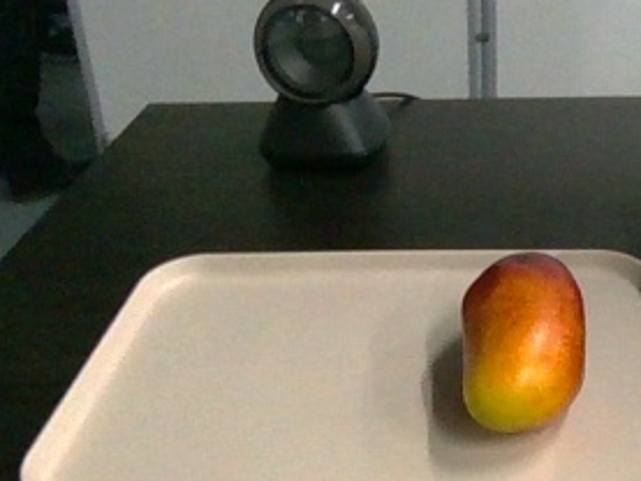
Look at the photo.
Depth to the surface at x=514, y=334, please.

41.3 cm

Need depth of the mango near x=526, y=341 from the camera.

40.9 cm

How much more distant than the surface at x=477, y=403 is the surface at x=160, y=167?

36.9 cm

